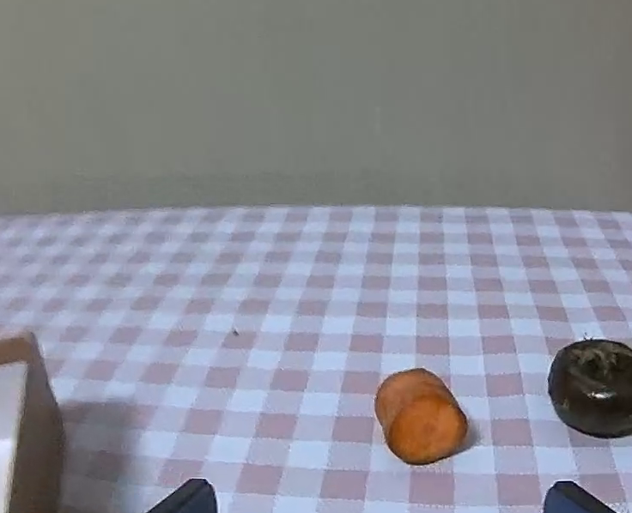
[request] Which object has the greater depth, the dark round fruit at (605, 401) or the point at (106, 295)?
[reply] the point at (106, 295)
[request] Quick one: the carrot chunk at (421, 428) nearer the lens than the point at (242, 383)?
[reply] yes
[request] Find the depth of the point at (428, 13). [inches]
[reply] 16.4 in
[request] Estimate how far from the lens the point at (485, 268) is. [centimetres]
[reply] 34.7 cm
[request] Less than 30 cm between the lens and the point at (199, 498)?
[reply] yes
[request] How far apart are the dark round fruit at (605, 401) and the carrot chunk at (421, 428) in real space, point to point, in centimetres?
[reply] 6.8 cm
